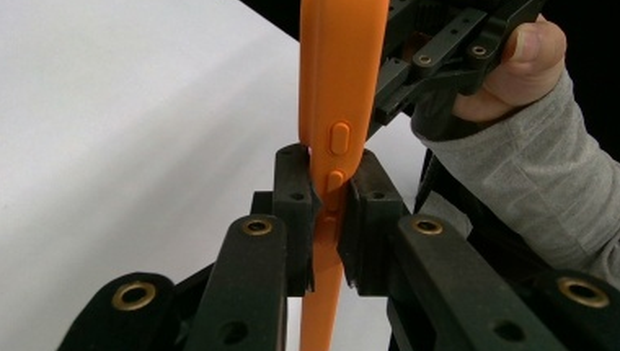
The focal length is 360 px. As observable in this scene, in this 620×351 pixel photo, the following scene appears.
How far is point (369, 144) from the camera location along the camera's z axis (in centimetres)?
42.7

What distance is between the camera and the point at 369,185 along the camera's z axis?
0.292 ft

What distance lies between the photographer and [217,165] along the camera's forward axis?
29.5 cm

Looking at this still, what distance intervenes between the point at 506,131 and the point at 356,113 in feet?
0.729

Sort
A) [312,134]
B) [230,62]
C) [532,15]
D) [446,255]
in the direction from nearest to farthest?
[446,255] → [312,134] → [532,15] → [230,62]

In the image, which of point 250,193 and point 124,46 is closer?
point 250,193

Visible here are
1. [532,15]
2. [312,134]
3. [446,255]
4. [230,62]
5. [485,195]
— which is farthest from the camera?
[230,62]

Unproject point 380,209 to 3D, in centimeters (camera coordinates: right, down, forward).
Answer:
(1.6, 0.8, 8.2)

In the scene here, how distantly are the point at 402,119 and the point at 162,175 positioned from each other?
35.3 cm

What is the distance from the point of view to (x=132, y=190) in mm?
245

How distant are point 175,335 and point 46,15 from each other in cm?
36.1

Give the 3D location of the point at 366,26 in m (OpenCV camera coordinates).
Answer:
(0.012, -0.031, 0.073)

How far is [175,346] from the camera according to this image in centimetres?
6.0

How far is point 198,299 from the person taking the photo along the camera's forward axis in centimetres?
7.0

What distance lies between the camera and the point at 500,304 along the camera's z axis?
53mm

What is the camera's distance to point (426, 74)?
0.148 m

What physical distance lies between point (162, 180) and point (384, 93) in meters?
0.185

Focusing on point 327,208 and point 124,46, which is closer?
point 327,208

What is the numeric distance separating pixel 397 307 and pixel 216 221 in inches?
8.00

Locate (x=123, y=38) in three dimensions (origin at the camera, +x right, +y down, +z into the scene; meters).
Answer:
(-0.179, -0.131, 0.331)

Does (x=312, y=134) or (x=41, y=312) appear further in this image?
(x=41, y=312)

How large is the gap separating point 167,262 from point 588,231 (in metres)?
0.359

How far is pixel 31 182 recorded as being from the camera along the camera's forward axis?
0.215m
